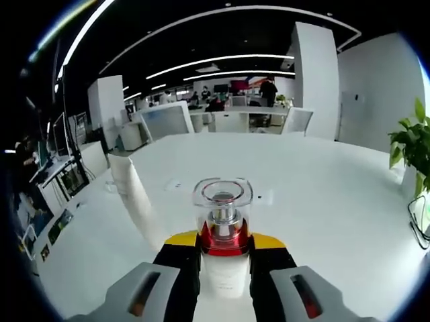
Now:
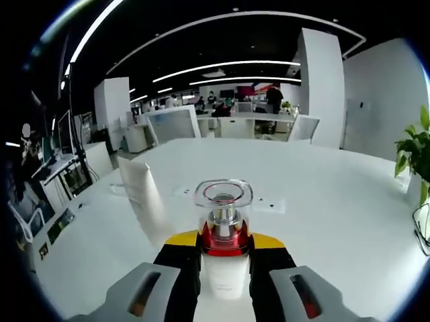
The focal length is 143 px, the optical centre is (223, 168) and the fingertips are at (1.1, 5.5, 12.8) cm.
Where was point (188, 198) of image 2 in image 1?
[180, 193]
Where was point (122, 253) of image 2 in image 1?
[120, 251]
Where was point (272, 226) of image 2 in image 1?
[264, 219]
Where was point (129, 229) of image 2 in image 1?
[124, 226]
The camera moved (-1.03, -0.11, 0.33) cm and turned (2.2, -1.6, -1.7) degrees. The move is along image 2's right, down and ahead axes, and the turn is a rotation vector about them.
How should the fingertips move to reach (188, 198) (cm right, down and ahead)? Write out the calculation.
Match in image 1: (180, 193)
Lens distortion: small
Corrected for the turn = (180, 193) rotated by (-2.2, 1.6, 1.7) degrees = (183, 197)
Parallax in x = 183 - 188 = -5 px, too small to triangulate
Depth by eye ≈ 35.2 cm
Right of the camera ≈ -9.1 cm
Down from the camera ≈ 7.9 cm
From the fingertips = (right, down, depth) - fingertips = (-9.1, 7.9, 35.2) - (1.1, 5.5, 12.8) = (-10.2, 2.4, 22.4) cm
Between the fingers? no
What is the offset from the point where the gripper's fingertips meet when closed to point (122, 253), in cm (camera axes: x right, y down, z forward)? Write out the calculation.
Match in image 1: (120, 251)
Lens distortion: too large to triangulate
Depth by eye ≈ 18.6 cm
Right of the camera ≈ -19.6 cm
Down from the camera ≈ 16.5 cm
From the fingertips = (right, down, depth) - fingertips = (-19.6, 16.5, 18.6) - (1.1, 5.5, 12.8) = (-20.7, 11.0, 5.8) cm
Between the fingers? no
